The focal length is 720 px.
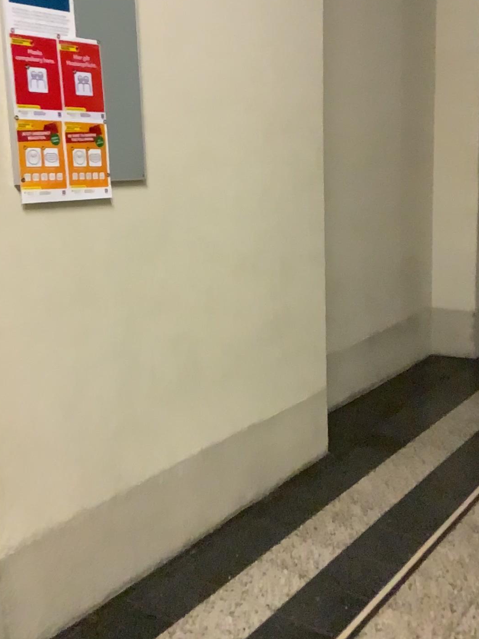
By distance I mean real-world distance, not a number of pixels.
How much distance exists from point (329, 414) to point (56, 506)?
6.41ft

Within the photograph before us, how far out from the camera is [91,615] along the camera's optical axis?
6.95 ft

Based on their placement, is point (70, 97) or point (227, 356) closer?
point (70, 97)

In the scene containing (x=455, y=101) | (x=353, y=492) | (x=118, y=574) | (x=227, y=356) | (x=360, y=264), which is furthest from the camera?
(x=455, y=101)

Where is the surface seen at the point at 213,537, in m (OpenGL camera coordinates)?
(-0.09, -0.75, -2.53)

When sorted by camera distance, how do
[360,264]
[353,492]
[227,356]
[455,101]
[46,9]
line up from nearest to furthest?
[46,9]
[227,356]
[353,492]
[360,264]
[455,101]

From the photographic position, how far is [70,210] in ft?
6.37

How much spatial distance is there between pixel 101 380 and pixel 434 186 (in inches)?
118

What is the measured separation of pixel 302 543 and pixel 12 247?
138 cm

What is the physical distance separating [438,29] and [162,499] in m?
3.30

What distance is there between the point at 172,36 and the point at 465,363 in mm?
3161

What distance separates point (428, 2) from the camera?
4223mm

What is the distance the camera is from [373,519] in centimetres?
259

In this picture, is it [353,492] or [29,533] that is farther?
[353,492]

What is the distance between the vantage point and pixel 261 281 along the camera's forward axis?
272 cm

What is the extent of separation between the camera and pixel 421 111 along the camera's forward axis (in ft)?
14.2

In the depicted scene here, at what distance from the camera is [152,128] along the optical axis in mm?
2156

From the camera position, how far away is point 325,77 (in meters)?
3.42

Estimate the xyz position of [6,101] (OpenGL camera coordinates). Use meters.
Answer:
(-0.56, 0.53, -1.70)

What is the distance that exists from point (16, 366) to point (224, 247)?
3.04 ft

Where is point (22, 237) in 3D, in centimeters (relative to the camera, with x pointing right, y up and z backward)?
(-55, 21, -182)

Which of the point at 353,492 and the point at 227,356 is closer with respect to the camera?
the point at 227,356

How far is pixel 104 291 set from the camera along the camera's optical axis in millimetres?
2075
